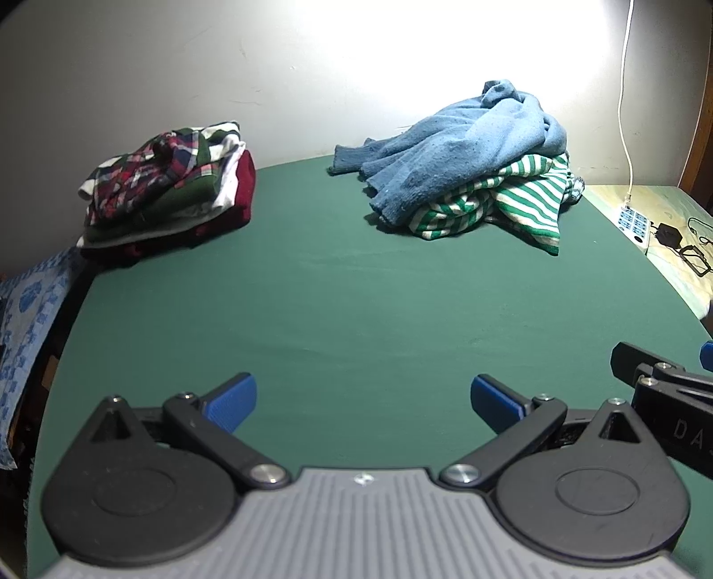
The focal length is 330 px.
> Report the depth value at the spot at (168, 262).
15.0 inches
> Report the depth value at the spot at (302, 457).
8.2 inches
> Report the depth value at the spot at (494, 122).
14.7 inches
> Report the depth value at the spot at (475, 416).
8.7 inches
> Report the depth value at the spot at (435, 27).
17.1 inches
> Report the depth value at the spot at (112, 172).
13.7 inches
